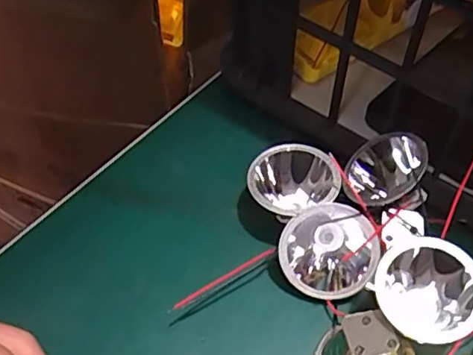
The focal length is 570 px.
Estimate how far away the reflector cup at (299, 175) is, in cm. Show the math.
Opposite edges: (246, 180), (341, 180)
Physical size: about 4.8 cm
Size in the image = 341 - 246 = 95 px
Distance from the camera = focal length * physical size / size in the image = 570 * 4.8 / 95 = 28.8 cm
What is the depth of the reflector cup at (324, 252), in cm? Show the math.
Opposite edges: (277, 251), (381, 252)
Physical size: about 5.0 cm
Size in the image = sqrt((381 - 277)^2 + (252 - 251)^2) = 104 px
Distance from the camera = focal length * physical size / size in the image = 570 * 5.0 / 104 = 27.4 cm
